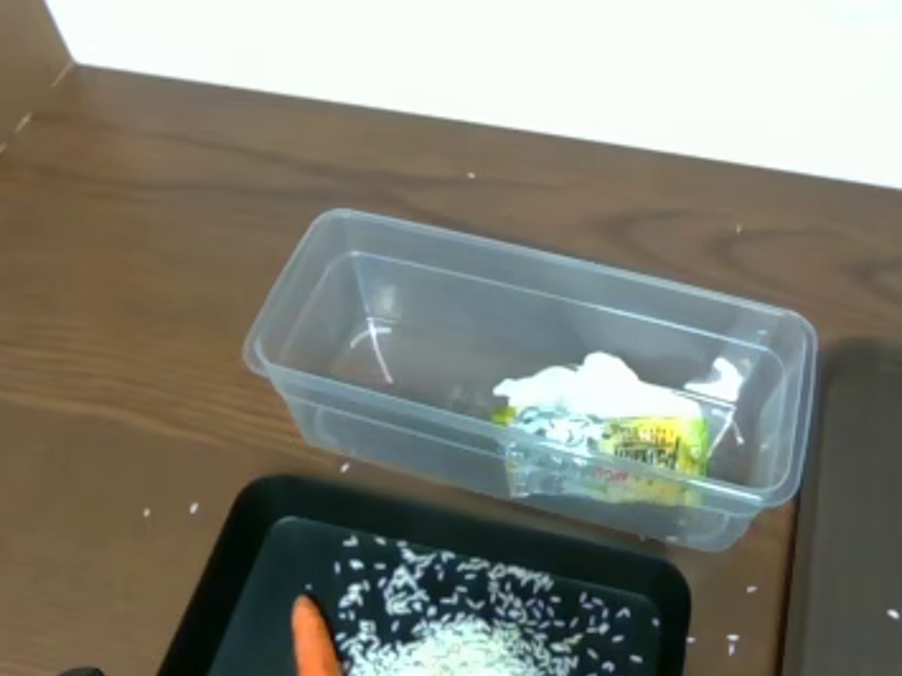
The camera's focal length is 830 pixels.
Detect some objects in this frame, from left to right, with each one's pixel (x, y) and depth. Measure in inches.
- clear plastic container: [387, 341], 23.4 in
- yellow plastic packet: [567, 410], 21.0 in

